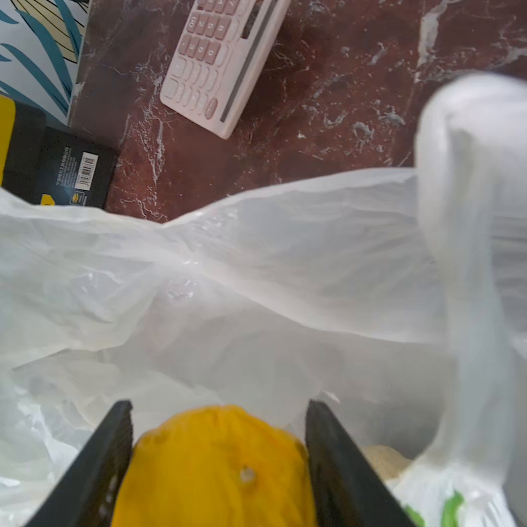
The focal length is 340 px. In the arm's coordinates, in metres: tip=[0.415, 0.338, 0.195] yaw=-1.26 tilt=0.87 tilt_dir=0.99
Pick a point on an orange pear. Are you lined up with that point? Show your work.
Orange pear: at (214, 473)
Spot straight below the gripper: (220, 419)
Offset right in the image ≈ 0.008 m
Offset up in the image ≈ -0.006 m
Image right, in the arm's axes = (cos(yaw), sin(yaw)) = (cos(-1.26), sin(-1.26)) = (0.306, -0.952)
Image up, in the arm's axes = (-sin(yaw), cos(yaw)) = (0.952, 0.306)
Move = offset right × image right + offset up × image up = 0.008 × (0.306, -0.952) + (-0.006) × (0.952, 0.306) = (-0.003, -0.009) m
Target = tip + move = (0.415, 0.338) + (-0.003, -0.009) = (0.412, 0.329) m
Distance to move = √((-0.003)² + (-0.009)²) = 0.009 m
Lined up (within 0.02 m)? 0.009 < 0.02, so yes
